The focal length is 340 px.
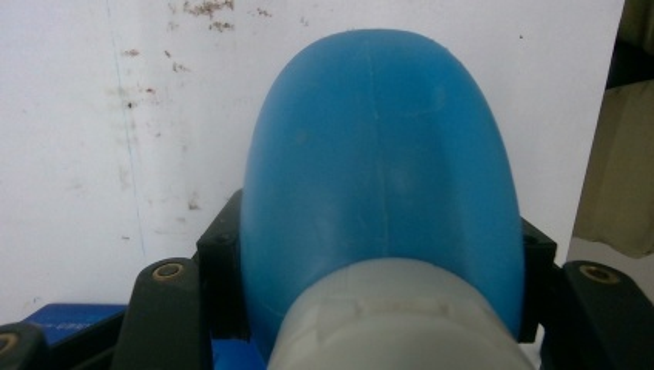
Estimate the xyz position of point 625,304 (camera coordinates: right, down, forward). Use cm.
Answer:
(5.5, 2.2, 6.1)

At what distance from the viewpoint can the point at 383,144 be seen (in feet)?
0.232

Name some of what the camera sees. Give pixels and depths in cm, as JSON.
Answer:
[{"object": "bottle", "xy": [381, 178], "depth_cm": 6.9}]

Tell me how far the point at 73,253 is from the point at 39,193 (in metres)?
0.049

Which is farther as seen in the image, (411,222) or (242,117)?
(242,117)

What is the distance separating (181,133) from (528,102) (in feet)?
0.717

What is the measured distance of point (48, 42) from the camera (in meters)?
0.207

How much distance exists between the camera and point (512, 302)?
72 mm

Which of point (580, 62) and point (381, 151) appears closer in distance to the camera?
point (381, 151)

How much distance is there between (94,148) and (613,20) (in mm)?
327

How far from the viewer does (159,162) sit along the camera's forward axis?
0.732 ft

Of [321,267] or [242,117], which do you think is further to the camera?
[242,117]

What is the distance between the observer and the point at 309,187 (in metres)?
0.070

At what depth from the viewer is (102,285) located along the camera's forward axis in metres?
0.251

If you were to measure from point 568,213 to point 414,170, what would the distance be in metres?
0.206

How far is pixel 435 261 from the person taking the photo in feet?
0.215

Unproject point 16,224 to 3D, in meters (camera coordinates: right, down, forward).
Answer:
(-0.226, 0.029, 0.242)

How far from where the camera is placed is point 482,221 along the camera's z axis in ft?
0.230
